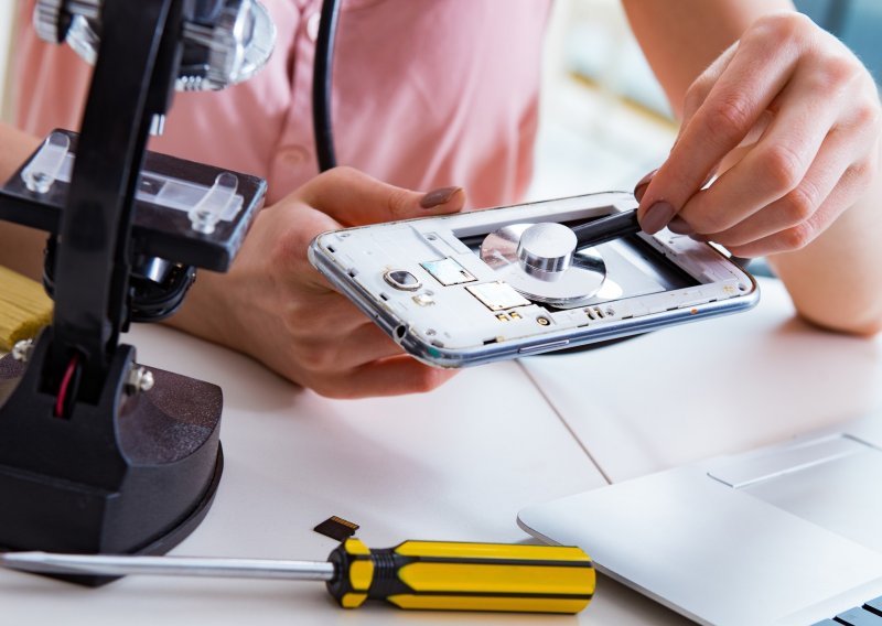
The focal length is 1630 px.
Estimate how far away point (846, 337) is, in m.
0.804
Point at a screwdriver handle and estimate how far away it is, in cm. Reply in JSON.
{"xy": [464, 575], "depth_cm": 52.7}
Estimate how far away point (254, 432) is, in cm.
61.4
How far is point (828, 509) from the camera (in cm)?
63.0
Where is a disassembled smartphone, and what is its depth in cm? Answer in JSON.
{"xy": [524, 281], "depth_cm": 57.9}
